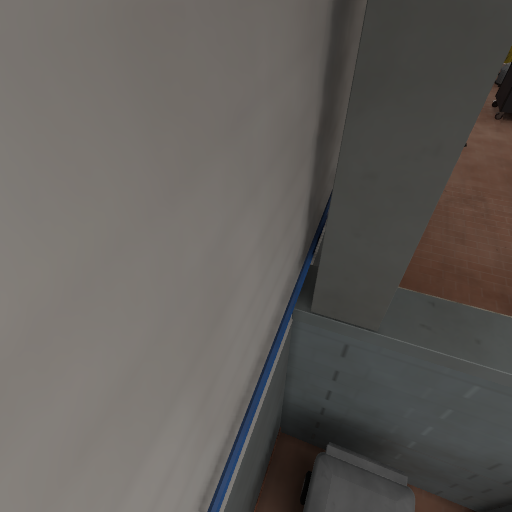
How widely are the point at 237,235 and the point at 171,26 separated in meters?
0.280

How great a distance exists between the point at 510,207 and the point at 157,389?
542.0cm

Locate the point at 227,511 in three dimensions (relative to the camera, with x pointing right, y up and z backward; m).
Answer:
(-0.091, -0.820, -1.071)

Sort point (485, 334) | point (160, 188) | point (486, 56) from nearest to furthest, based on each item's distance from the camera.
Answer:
point (160, 188), point (486, 56), point (485, 334)

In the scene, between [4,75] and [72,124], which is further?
[72,124]

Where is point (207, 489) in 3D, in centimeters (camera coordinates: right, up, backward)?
(-10.4, -50.0, -71.4)

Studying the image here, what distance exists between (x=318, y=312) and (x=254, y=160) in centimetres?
95.5

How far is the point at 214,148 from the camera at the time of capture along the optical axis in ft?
1.121

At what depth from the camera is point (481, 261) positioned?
3.770 m

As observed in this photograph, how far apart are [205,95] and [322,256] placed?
2.802ft

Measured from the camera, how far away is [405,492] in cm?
157.5

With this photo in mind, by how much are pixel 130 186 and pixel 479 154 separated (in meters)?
6.530

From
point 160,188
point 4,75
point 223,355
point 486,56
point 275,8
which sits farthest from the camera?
point 486,56

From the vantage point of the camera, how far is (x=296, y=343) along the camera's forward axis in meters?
1.579

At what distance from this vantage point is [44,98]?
161mm

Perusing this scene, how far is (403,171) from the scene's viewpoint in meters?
0.805

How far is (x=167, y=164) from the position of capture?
0.888 feet

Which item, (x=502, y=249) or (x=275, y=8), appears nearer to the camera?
(x=275, y=8)

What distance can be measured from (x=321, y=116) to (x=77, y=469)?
0.860 meters

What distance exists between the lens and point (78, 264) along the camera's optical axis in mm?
208

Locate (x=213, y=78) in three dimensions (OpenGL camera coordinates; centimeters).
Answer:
(-3.9, 16.2, -30.4)

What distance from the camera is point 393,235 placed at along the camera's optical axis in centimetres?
94.1

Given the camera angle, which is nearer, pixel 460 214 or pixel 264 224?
pixel 264 224
